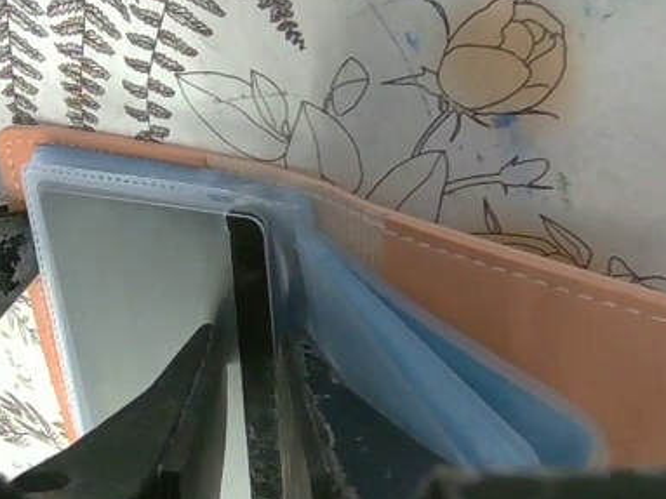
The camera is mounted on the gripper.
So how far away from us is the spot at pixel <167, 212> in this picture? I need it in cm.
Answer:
14.4
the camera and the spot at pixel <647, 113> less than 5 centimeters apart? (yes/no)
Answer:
No
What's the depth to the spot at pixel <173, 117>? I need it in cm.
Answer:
14.4
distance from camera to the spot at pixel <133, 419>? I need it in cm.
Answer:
9.3
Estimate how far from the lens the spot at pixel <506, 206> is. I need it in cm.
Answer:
11.9
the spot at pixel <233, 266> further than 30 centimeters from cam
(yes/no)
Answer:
No
